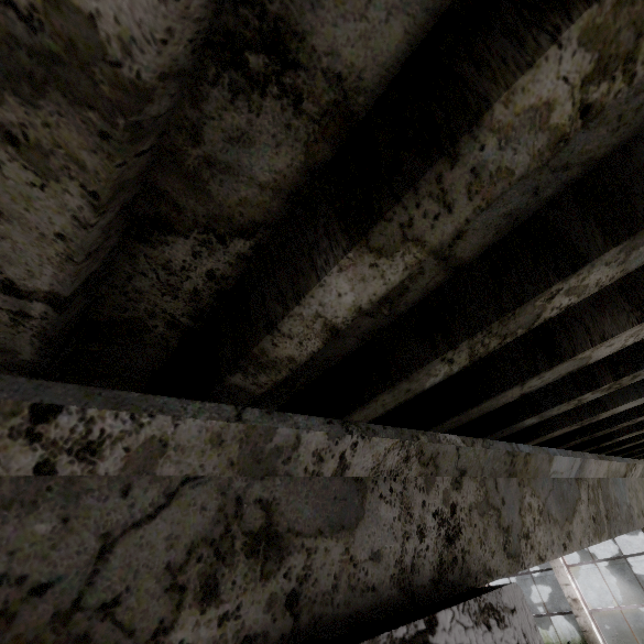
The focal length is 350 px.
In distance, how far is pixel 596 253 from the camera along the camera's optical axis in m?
0.80

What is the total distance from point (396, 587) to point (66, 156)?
1085 mm

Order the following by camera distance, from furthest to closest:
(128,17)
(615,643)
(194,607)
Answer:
(615,643), (194,607), (128,17)

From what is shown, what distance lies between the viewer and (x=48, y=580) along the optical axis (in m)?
0.47

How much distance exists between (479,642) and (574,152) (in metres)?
1.10

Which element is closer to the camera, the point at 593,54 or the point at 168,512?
the point at 593,54

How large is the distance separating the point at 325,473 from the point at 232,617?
1.00ft

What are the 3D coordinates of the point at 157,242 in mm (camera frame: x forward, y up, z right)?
(742, 166, -345)

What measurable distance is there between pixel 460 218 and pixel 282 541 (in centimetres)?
71

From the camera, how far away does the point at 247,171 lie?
66 centimetres

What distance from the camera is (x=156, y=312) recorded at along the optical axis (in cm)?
90

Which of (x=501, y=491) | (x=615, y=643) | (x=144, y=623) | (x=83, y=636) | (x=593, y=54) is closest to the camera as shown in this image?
(x=593, y=54)

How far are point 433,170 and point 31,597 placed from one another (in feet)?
2.68

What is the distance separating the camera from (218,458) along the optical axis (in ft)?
2.11

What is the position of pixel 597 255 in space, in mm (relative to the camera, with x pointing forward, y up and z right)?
(797, 147, 619)

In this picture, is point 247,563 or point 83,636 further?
point 247,563

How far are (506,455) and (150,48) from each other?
4.89 feet

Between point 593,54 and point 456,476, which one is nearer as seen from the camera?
point 593,54

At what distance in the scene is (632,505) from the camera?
2.34 m

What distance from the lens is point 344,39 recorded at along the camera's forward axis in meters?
0.53

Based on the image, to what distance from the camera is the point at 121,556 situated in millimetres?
530

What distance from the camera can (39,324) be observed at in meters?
0.64

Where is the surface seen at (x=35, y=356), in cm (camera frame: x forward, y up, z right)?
(70, -7, -57)
